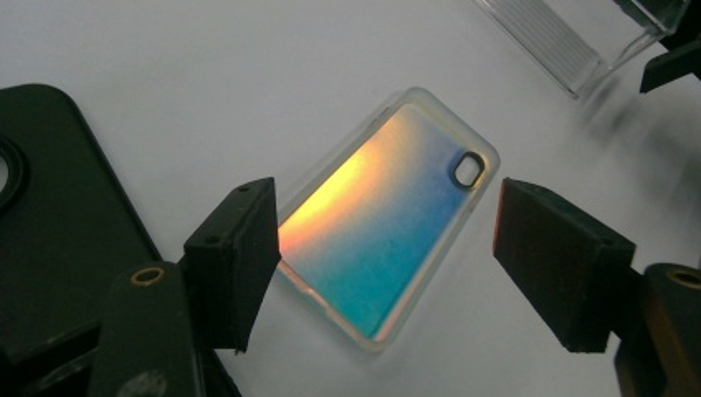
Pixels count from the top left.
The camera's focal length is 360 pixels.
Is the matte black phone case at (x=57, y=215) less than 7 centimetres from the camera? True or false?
false
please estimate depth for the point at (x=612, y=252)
Around 6.9 centimetres.
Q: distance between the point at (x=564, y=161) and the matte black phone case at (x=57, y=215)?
Straight line: 29.9 centimetres.
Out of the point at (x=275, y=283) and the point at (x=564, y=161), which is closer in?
The point at (x=275, y=283), it seems.
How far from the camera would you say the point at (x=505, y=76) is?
Its depth is about 28.1 centimetres.
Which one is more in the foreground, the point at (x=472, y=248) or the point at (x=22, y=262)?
The closer one is the point at (x=22, y=262).
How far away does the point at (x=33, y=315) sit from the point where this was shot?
That's 11.3 centimetres.
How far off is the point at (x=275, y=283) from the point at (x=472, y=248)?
The distance is about 11.1 centimetres.
